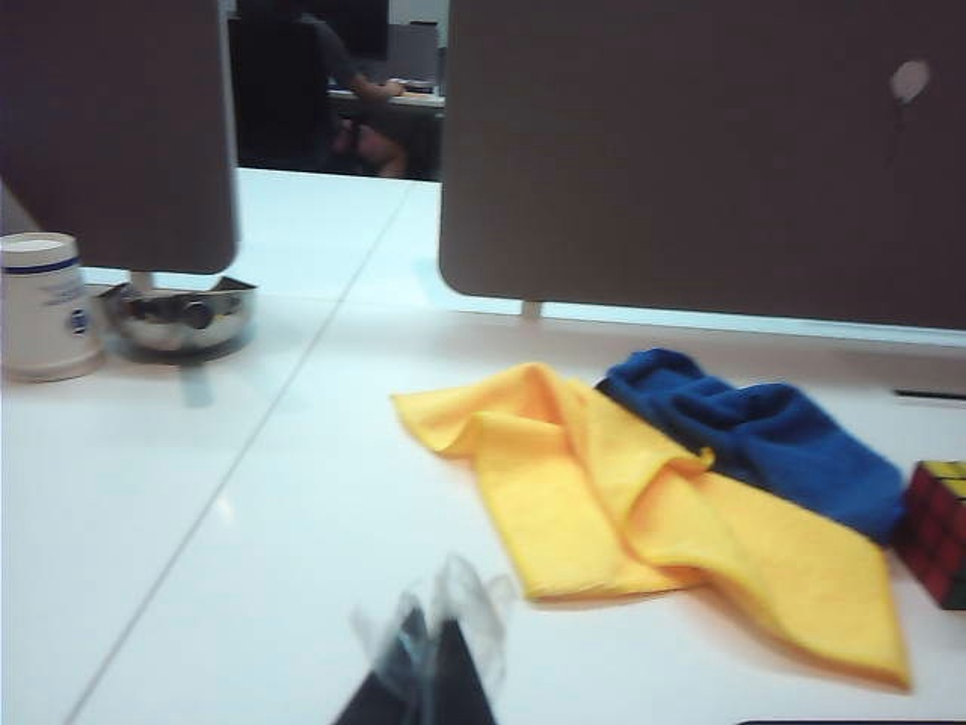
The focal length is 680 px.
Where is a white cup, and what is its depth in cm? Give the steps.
Location: (46, 307)
Opposite edges: (50, 232), (54, 382)
Span in the image = √((54 − 50)² + (382 − 232)²) = 150 px
Actual span ≈ 11.3 cm
Distance from the camera = focal length × actual span ÷ span in the image = 680 × 11.3 ÷ 150 = 51.2 cm
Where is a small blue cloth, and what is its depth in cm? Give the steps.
Location: (755, 431)
Opposite edges: (614, 365), (903, 494)
Span in the image = √((903 − 614)² + (494 − 365)²) = 316 px
Actual span ≈ 21.7 cm
Distance from the camera = focal length × actual span ÷ span in the image = 680 × 21.7 ÷ 316 = 46.7 cm
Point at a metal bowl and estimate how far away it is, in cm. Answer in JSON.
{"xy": [175, 317], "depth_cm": 54.5}
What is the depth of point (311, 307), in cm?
69.9
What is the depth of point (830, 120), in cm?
62.4
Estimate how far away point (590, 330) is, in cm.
69.8
